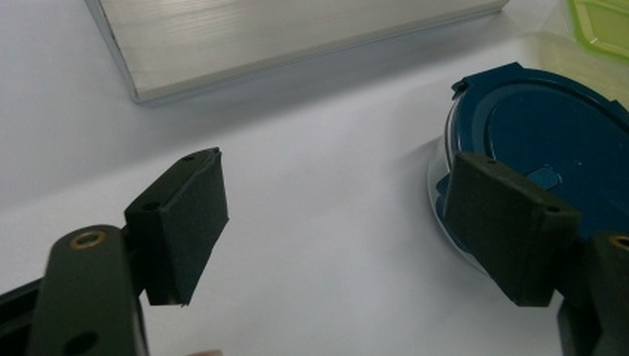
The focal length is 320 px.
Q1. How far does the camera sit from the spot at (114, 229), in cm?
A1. 7.1 cm

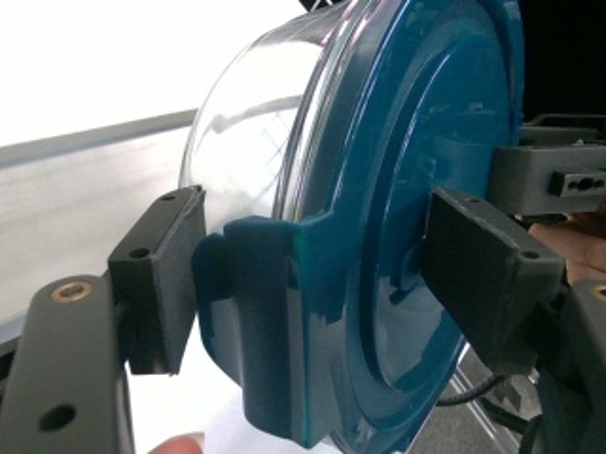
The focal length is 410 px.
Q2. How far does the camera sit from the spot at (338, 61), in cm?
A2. 8.9 cm

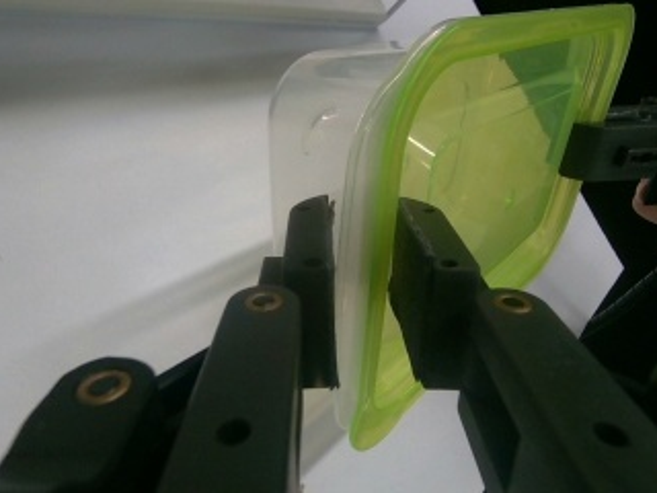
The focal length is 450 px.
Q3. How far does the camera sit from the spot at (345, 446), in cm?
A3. 20.7 cm

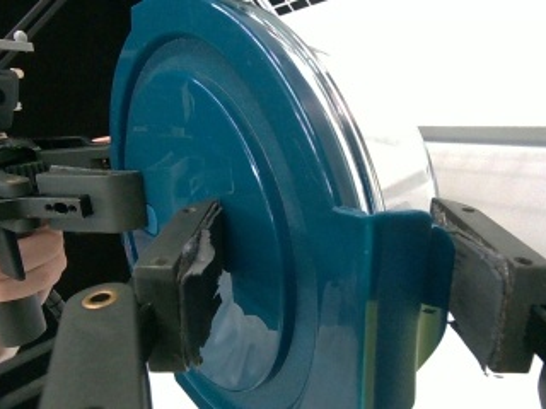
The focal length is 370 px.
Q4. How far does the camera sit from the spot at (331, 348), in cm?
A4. 7.4 cm

